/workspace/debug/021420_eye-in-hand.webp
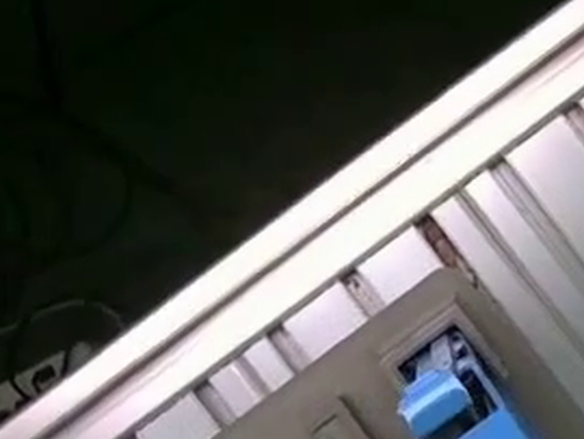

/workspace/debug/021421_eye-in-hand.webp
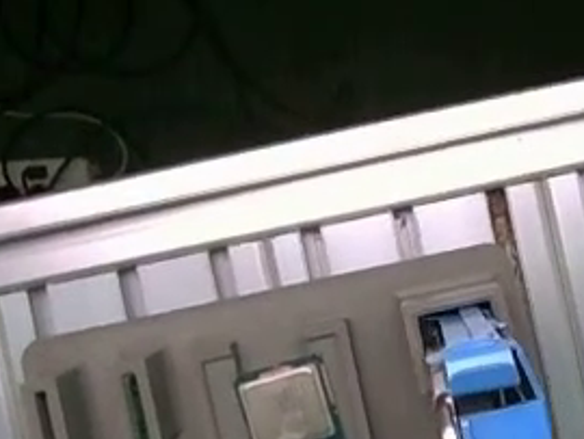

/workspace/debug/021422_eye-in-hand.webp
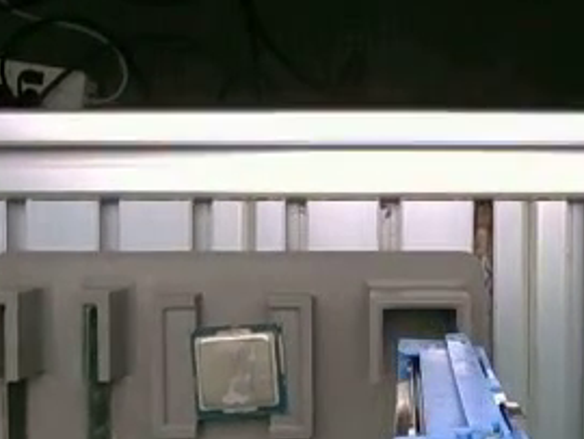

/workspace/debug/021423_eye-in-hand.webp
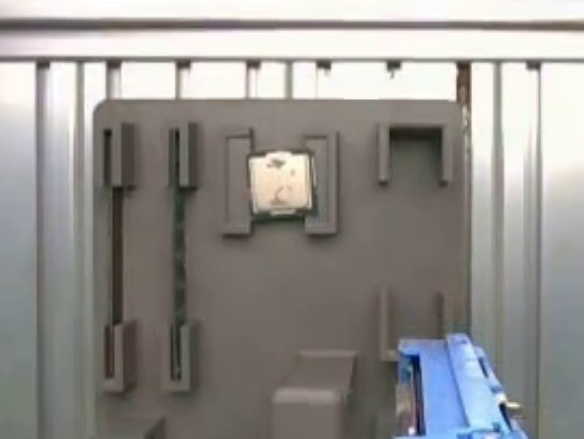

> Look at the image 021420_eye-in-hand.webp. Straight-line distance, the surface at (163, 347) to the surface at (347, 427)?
The distance separating the surface at (163, 347) and the surface at (347, 427) is roughly 8.9 cm.
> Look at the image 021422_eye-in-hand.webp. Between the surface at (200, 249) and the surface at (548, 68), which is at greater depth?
Of the surface at (200, 249) and the surface at (548, 68), the more remote from the camera is the surface at (548, 68).
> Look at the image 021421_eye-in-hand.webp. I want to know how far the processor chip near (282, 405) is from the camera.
The z-distance from the camera to the processor chip near (282, 405) is 34.4 cm.
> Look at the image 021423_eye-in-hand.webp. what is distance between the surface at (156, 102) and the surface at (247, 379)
The straight-line distance between the surface at (156, 102) and the surface at (247, 379) is 16.1 cm.
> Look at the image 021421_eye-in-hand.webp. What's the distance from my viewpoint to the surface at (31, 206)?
The photo places the surface at (31, 206) at a depth of 38.1 cm.
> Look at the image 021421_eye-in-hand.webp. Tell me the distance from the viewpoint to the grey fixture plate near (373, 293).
The range from the camera to the grey fixture plate near (373, 293) is 35.2 cm.
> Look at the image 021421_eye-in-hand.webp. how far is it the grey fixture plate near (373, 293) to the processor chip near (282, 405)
The Euclidean distance from the grey fixture plate near (373, 293) to the processor chip near (282, 405) measures 5.8 cm.
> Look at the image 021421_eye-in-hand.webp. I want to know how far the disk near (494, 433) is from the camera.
From where the picture was taken, the disk near (494, 433) is about 19.7 cm away.
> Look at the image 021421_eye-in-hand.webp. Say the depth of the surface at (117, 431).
Seen from the camera, the surface at (117, 431) lies at a depth of 36.5 cm.
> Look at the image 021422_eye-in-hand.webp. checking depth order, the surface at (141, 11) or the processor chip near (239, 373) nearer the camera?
The nearer to the camera, of the surface at (141, 11) and the processor chip near (239, 373), is the processor chip near (239, 373).
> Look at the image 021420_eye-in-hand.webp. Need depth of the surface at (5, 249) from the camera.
The range from the camera to the surface at (5, 249) is 128.3 cm.
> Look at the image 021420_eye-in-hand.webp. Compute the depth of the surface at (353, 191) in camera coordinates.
Seen from the camera, the surface at (353, 191) lies at a depth of 36.9 cm.
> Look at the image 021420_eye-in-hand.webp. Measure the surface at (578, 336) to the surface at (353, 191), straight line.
Measured in 3D, the distance from the surface at (578, 336) to the surface at (353, 191) is 11.4 cm.
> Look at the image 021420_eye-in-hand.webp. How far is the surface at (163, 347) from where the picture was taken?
Looking through the camera, the surface at (163, 347) is about 38.1 cm away.
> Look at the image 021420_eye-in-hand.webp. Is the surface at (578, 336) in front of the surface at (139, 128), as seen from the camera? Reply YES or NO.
YES.
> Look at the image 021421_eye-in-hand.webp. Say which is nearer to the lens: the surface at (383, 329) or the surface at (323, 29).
Of the surface at (383, 329) and the surface at (323, 29), the lower depth value goes to the surface at (383, 329).
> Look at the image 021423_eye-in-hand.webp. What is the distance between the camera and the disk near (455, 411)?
Relative to the camera, the disk near (455, 411) sits at a depth of 16.7 cm.
